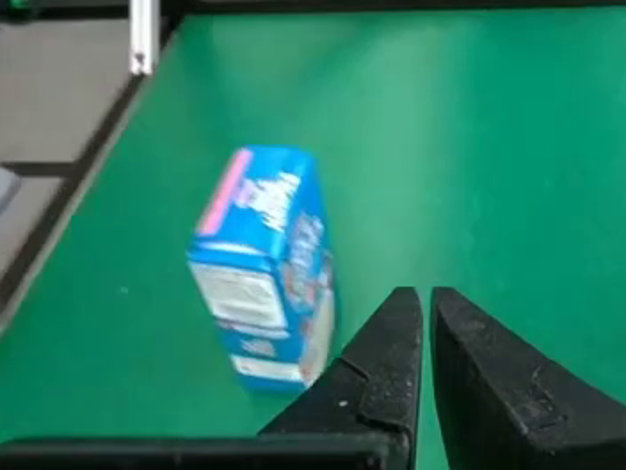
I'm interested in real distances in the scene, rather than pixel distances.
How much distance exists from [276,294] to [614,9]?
0.51 m

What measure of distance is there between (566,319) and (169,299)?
0.840 feet

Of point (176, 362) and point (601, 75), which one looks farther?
point (601, 75)

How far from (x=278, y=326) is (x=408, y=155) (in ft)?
0.75

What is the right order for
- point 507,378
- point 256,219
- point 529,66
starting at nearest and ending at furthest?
point 507,378, point 256,219, point 529,66

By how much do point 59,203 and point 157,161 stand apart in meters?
0.08

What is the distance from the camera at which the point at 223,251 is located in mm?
251

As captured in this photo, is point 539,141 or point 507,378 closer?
point 507,378

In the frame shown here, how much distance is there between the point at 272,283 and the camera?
0.26 meters

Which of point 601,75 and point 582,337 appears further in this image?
point 601,75

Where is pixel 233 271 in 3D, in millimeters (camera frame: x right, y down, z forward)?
(-33, 15, 254)

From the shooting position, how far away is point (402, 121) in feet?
1.60

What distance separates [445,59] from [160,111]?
0.27 meters

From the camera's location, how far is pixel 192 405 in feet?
1.14

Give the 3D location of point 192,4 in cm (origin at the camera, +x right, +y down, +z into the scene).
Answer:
(-13.4, -26.1, 66.9)

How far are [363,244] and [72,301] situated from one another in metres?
0.20

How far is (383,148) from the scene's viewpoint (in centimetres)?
46.9

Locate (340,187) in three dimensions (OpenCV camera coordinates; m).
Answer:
(0.022, -0.036, 0.446)

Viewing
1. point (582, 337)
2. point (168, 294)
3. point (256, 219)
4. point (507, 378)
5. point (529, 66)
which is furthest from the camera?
point (529, 66)

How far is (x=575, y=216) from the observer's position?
1.277ft

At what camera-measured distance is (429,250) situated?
0.39 meters

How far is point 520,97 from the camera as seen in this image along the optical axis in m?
0.49

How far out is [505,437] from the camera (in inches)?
2.42
